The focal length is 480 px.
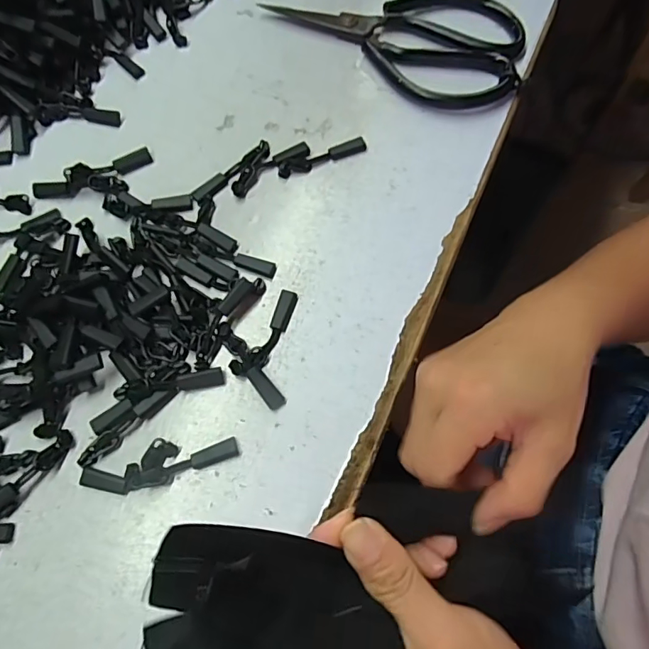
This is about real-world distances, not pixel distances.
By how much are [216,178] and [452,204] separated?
14.7 centimetres

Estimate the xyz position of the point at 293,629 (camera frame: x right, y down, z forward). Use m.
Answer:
(-0.010, 0.099, 0.155)

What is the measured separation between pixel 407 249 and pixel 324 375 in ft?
0.293

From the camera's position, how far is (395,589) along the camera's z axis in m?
0.178

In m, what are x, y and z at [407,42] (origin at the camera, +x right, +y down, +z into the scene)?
(0.057, -0.195, 0.331)

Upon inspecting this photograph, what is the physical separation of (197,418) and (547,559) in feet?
0.750

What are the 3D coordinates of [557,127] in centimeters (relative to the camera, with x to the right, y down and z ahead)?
(59.2, -50.0, 122.0)

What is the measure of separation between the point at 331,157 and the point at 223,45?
127mm

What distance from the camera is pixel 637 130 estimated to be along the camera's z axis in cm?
101.1

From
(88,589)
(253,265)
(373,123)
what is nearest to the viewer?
(88,589)

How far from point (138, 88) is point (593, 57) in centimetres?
133.8

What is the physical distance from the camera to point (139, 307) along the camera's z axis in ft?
0.869

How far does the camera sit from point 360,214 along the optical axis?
29.3 centimetres

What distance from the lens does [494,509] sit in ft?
0.704

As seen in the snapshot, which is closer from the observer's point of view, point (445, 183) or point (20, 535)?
point (20, 535)

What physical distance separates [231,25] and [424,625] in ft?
1.269

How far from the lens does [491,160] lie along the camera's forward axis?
305mm

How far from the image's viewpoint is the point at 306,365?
263 millimetres

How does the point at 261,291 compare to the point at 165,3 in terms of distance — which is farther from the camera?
the point at 165,3

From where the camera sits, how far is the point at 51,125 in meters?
0.321

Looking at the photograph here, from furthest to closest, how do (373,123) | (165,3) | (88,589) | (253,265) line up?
(165,3), (373,123), (253,265), (88,589)

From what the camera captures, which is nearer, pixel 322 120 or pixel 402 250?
pixel 402 250

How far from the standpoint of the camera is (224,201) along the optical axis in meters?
0.298
